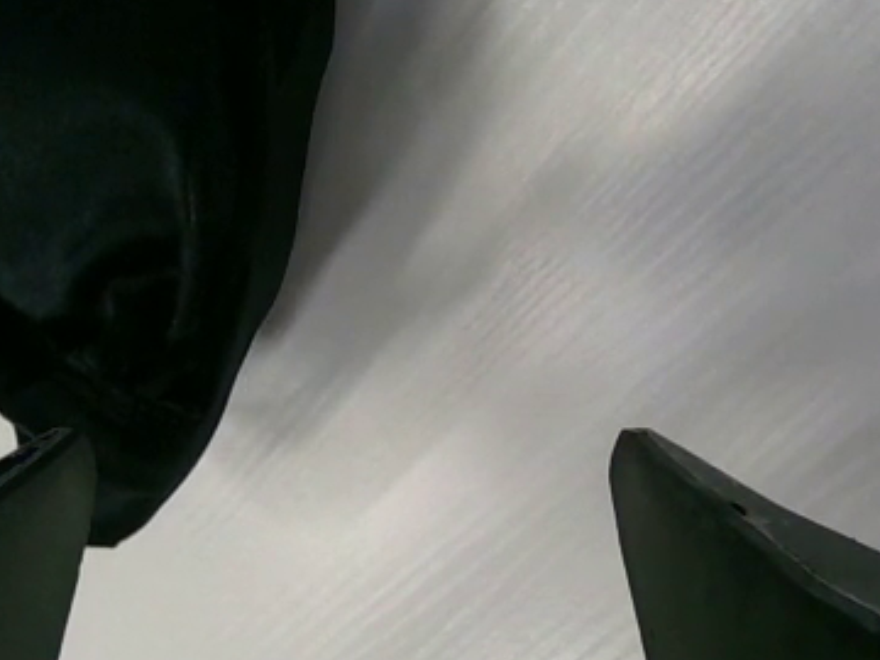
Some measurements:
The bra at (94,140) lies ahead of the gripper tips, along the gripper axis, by 6 centimetres.
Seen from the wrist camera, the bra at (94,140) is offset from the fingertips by 5 centimetres to the left.
